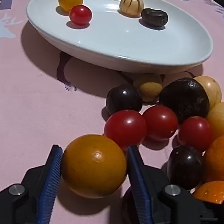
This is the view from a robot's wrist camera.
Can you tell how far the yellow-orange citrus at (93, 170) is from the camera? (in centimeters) 10.1 centimeters, roughly.
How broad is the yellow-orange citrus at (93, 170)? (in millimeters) My estimate is 36 millimeters.
